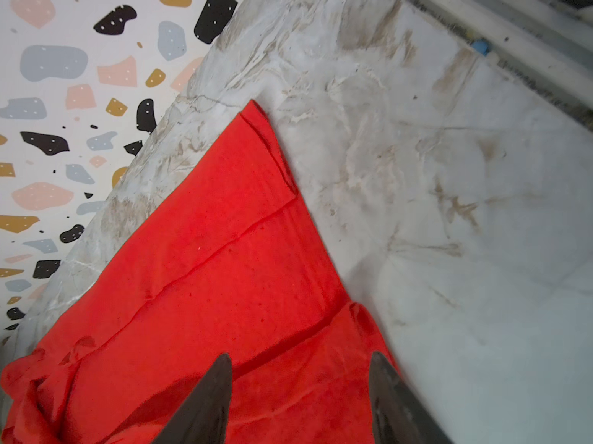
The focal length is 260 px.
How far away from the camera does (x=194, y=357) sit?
0.766ft

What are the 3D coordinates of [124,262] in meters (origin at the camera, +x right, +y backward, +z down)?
(-0.201, -0.306, 0.044)

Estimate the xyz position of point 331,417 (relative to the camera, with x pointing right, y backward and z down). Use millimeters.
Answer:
(22, -160, 113)

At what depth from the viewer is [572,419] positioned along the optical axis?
10.7 centimetres

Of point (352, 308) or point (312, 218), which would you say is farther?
point (312, 218)

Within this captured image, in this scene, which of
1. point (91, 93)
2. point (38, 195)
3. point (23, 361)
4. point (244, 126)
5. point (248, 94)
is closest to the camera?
point (244, 126)

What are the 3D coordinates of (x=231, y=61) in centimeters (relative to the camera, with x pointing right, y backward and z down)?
(-6.9, -27.3, -15.9)

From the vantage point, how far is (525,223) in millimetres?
124

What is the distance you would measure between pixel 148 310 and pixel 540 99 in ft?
1.168

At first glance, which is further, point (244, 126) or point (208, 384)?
point (244, 126)

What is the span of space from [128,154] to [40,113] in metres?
0.097

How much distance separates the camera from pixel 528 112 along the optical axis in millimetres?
130

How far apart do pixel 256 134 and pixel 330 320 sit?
0.151m

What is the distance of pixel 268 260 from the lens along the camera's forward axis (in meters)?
0.205

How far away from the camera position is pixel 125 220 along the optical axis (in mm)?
344

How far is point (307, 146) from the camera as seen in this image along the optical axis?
0.202m

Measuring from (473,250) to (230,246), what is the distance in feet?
0.590

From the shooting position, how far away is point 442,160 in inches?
5.83

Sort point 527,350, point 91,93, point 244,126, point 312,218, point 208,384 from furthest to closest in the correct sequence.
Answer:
point 91,93 → point 244,126 → point 312,218 → point 527,350 → point 208,384

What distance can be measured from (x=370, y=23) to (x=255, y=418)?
28.3 centimetres

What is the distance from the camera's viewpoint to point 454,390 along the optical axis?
0.130 metres

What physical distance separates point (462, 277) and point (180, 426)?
138 millimetres

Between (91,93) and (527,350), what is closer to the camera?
(527,350)
